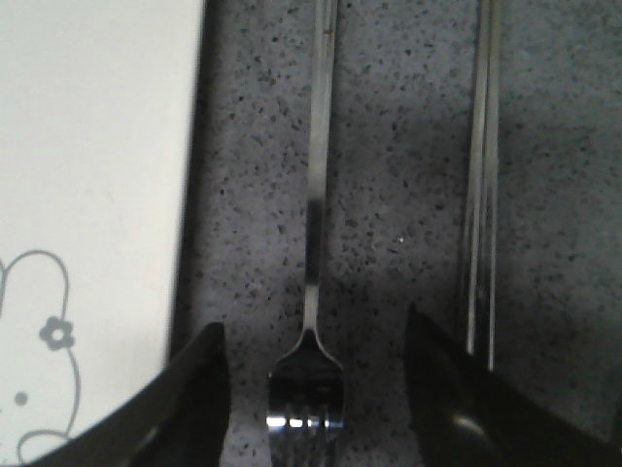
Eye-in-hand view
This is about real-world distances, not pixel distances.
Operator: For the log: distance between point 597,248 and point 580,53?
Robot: 71 millimetres
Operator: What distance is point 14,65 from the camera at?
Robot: 175 millimetres
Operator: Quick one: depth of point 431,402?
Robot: 96 millimetres
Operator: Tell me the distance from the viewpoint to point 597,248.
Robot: 167 millimetres
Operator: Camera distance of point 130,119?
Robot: 172 millimetres
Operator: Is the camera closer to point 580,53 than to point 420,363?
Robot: No
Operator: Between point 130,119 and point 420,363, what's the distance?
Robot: 131 millimetres
